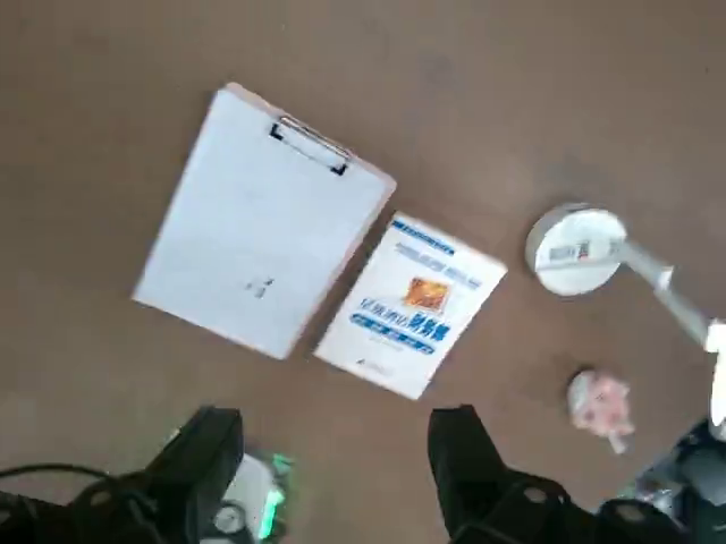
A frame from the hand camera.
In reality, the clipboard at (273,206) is 22.3cm wide.
